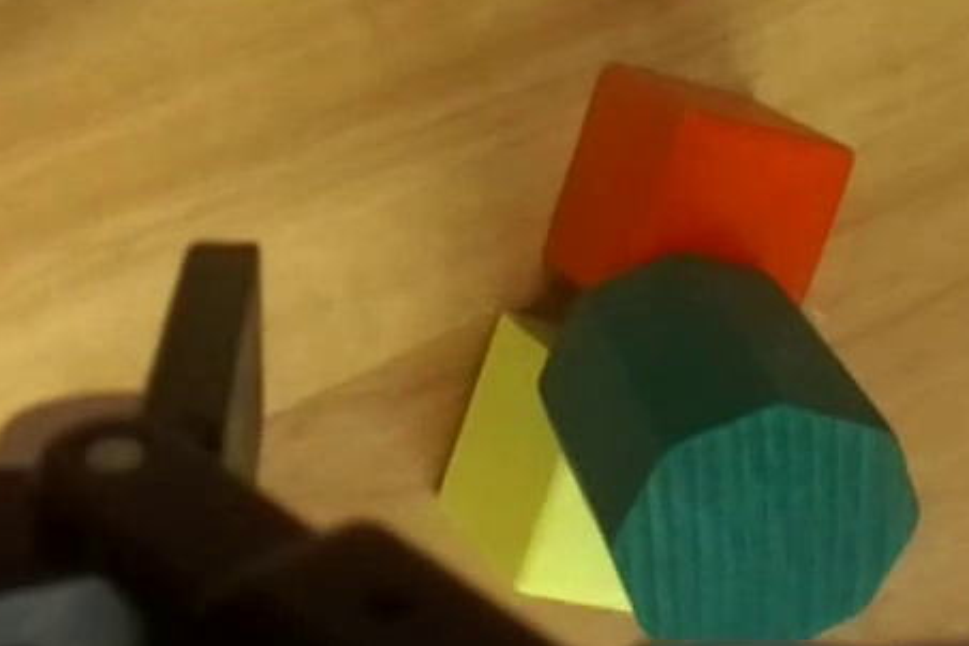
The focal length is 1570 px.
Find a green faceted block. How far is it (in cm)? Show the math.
Pixel: (724, 433)
Edge pixels: (593, 510), (861, 391)
Size in the image = sqrt((861 - 593)^2 + (510 - 391)^2) = 293 px
True size: about 3.6 cm
Depth = focal length * true size / size in the image = 1570 * 3.6 / 293 = 19.3 cm
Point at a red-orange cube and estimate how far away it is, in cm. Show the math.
Pixel: (704, 180)
Edge pixels: (572, 163), (824, 245)
Size in the image = sqrt((824 - 572)^2 + (245 - 163)^2) = 265 px
True size: about 4.0 cm
Depth = focal length * true size / size in the image = 1570 * 4.0 / 265 = 23.7 cm
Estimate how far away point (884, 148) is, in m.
0.26
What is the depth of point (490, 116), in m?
0.24
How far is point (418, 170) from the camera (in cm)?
24.3
